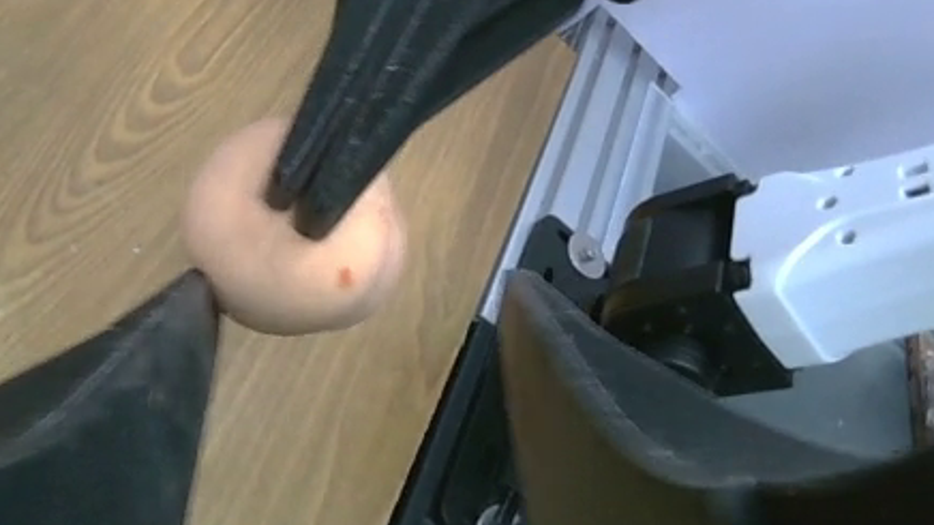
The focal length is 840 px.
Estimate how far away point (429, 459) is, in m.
0.383
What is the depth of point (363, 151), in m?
0.125
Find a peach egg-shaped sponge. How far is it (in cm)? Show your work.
Location: (283, 283)
Endpoints: (194, 184), (389, 291)
Size in pixels = √((389 − 194)² + (291 − 184)²) = 222 px
Actual size ≈ 3.8 cm
Depth = focal length × actual size ÷ size in pixels = 840 × 3.8 ÷ 222 = 14.4 cm
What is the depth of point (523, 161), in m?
0.513
